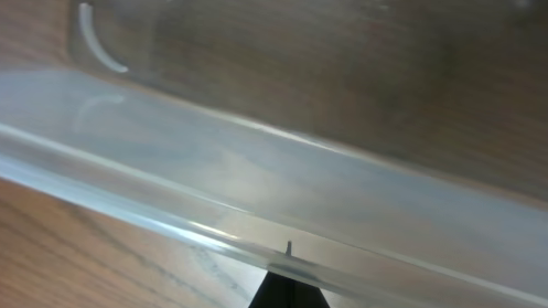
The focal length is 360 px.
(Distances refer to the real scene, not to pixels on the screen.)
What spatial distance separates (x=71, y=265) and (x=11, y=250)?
0.137 feet

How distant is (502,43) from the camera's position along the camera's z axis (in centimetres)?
14.8

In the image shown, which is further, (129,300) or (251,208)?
(129,300)

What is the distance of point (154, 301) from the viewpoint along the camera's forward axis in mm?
209

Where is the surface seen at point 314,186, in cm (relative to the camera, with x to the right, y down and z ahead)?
(2.0, 1.6, 17.7)

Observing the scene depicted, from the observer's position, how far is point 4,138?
20.3 cm

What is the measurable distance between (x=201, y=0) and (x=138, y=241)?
0.435 ft

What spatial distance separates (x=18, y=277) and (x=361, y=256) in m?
0.21

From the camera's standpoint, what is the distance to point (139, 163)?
0.19 metres

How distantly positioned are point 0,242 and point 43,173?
0.210ft

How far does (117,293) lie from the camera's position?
0.21 metres

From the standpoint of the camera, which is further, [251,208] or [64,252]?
[64,252]

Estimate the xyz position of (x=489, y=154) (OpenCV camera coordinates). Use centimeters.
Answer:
(9.7, 0.0, 15.6)

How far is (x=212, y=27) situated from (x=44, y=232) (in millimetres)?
158

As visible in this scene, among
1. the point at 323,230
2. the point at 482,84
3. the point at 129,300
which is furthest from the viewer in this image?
the point at 129,300

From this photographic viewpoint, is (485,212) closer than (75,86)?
Yes

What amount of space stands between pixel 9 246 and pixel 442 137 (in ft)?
0.84

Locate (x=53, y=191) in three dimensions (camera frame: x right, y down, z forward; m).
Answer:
(-0.125, 0.021, 0.205)

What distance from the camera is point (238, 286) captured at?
0.641ft

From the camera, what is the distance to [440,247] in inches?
6.62

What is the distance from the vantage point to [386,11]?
0.15 metres

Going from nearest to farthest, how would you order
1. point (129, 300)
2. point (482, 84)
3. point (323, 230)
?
point (482, 84) → point (323, 230) → point (129, 300)

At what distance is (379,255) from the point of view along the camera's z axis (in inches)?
6.89
